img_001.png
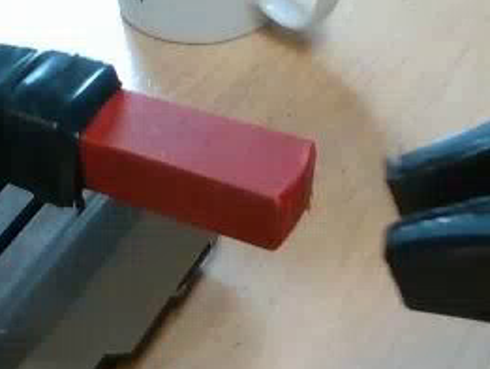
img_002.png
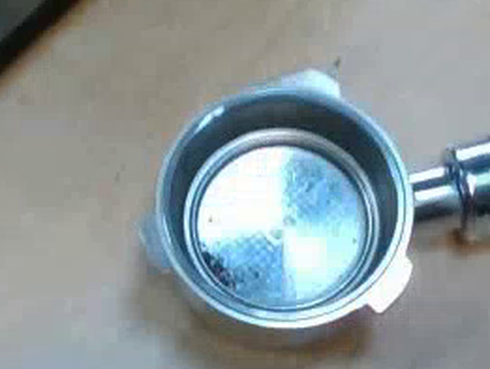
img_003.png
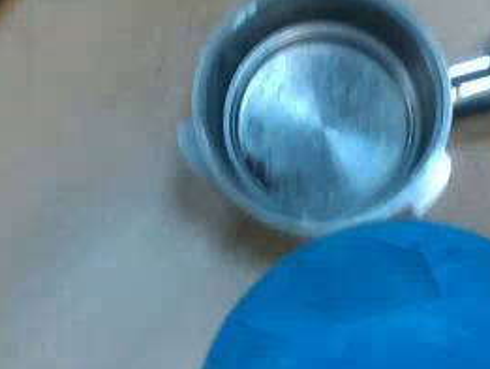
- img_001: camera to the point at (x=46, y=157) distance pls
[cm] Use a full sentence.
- The range from the camera to the point at (x=46, y=157) is 24.3 cm.
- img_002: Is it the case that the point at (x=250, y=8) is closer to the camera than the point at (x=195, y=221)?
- No.
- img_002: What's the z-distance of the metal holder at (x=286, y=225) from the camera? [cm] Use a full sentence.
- The camera is separated from the metal holder at (x=286, y=225) by 28.4 cm.
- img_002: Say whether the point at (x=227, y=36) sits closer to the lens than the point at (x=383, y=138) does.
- No.
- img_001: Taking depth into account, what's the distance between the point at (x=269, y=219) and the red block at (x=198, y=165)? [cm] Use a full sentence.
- Taking depth into account, the point at (x=269, y=219) and the red block at (x=198, y=165) are 1.9 cm apart.
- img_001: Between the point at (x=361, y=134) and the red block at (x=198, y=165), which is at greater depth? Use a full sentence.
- Of the point at (x=361, y=134) and the red block at (x=198, y=165), the one with the larger depth is the point at (x=361, y=134).
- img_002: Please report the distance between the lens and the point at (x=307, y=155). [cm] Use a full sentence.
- The camera sees the point at (x=307, y=155) at a depth of 28.7 cm.
